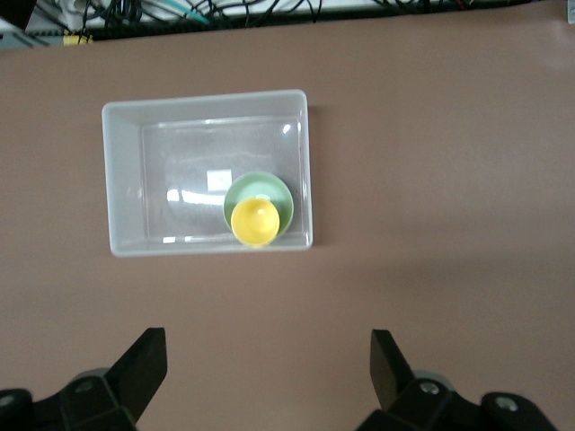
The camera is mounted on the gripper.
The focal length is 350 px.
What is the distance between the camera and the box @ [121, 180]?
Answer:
22.8 in
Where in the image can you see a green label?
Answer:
The camera can't see the green label from here.
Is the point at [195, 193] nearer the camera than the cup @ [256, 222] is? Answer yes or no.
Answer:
No
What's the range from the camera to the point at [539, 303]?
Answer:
24.0 in
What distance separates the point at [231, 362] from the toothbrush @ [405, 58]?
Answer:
I'd need a view that shows the toothbrush, and this one doesn't.
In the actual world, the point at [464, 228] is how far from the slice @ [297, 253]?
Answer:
I can't spot any slice.
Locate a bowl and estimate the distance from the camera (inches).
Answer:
[260, 188], 24.6 in
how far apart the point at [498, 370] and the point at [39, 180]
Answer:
35.9 in
